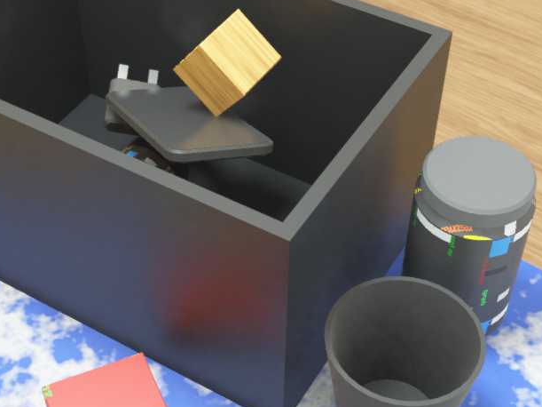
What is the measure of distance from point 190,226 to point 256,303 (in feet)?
0.186

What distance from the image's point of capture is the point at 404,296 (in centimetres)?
62.1

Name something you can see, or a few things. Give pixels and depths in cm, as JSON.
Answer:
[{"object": "block", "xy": [227, 63], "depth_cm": 64.8}, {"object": "cup", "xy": [402, 355], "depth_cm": 65.0}, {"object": "phone", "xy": [187, 125], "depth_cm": 66.0}, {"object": "jar", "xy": [472, 222], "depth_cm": 60.7}]

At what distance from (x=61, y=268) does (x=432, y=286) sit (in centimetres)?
23.2

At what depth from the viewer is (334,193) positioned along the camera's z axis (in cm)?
55.6

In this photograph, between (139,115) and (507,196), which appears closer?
(507,196)

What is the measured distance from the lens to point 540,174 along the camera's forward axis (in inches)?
83.84

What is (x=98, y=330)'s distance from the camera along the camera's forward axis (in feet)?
2.259

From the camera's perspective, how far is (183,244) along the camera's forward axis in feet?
1.876

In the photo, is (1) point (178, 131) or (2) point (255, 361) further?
(1) point (178, 131)

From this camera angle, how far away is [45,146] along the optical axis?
582mm

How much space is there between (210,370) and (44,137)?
0.178 meters

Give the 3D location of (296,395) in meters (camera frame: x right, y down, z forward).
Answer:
(0.016, 0.117, 0.643)

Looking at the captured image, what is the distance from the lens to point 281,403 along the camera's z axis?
62.5 cm

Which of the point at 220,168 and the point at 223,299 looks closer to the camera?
the point at 223,299

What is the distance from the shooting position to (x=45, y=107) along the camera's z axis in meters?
0.806

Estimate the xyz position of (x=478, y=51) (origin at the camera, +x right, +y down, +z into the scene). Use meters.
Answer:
(0.472, -0.346, 2.409)

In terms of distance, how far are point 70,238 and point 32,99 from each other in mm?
193
